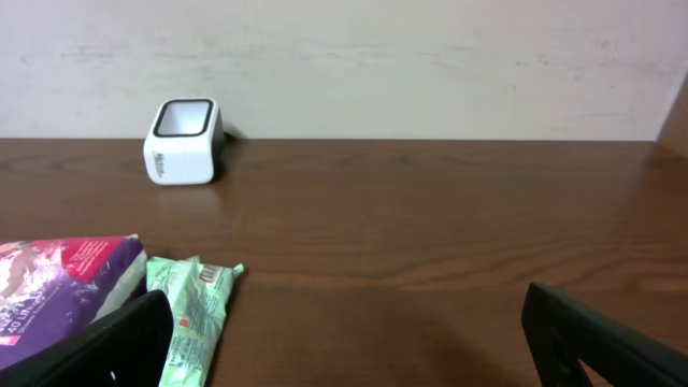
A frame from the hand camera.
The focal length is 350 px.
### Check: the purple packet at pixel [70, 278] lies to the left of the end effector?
yes

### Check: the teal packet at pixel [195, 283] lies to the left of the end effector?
yes

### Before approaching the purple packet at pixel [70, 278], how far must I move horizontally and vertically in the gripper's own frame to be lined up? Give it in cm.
left by 19.6cm and down by 8.9cm

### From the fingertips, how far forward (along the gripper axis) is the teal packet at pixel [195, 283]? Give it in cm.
15.2cm

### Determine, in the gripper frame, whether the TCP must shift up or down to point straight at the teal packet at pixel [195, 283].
down

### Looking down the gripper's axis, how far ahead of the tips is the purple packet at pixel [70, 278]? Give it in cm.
12.7cm

